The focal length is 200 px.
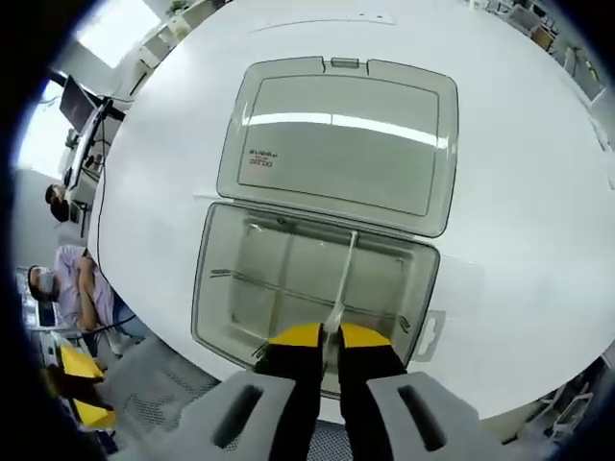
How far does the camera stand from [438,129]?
0.350 ft

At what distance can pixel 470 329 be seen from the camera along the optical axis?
135mm

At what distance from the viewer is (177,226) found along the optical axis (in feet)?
0.645

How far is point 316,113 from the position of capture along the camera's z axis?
125mm

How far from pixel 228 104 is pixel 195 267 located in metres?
0.211

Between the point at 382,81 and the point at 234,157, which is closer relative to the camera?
the point at 382,81

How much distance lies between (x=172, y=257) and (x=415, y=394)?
0.259m

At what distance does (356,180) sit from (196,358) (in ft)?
0.855

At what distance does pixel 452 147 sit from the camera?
0.104 m

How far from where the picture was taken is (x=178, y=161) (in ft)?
0.689

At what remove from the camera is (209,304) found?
0.476 ft

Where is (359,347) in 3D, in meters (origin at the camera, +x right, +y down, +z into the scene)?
(0.017, 0.052, 0.082)

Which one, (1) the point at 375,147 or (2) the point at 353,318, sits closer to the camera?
(1) the point at 375,147

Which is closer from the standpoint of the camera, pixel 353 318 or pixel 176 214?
pixel 353 318

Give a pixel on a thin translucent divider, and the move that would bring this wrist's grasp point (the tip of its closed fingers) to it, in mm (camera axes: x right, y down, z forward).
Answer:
(345, 274), offset (6, -24, 30)

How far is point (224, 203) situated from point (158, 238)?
16.4 cm

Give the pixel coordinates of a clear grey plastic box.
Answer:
[224, 287]

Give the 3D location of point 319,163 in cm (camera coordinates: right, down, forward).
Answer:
(-0.3, -4.7, 13.1)

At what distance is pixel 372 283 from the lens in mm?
155

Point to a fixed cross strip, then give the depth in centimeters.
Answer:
(279, 292), 16.6 centimeters
